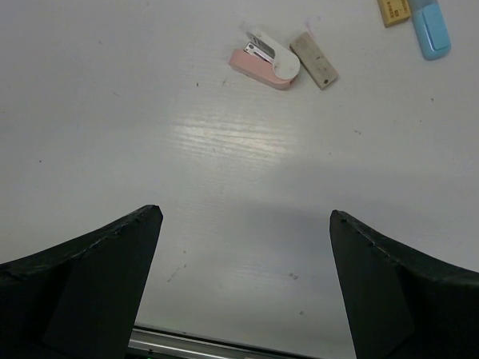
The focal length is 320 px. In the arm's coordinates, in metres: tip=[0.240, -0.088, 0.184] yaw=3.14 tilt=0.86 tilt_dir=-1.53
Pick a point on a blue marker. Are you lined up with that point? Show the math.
Blue marker: pixel (430, 29)
Going straight down, the gripper lands at: (260, 192)
Gap right in the image ≈ 0.157 m
Gap up in the image ≈ 0.153 m
Image right, in the arm's axes = (cos(yaw), sin(yaw)) = (cos(3.14), sin(3.14)) = (-1.000, 0.002)
Image up, in the arm's axes = (-sin(yaw), cos(yaw)) = (-0.002, -1.000)
Move = gap right · image right + gap up · image up = 0.157 · (-1.000, 0.002) + 0.153 · (-0.002, -1.000) = (-0.157, -0.153) m
Goal = tip + move = (0.240, -0.088) + (-0.157, -0.153) = (0.083, -0.241) m
Distance to move = √((-0.157)² + (-0.153)²) = 0.219 m
Lined up (within 0.02 m)? 0.219 ≥ 0.02, so no
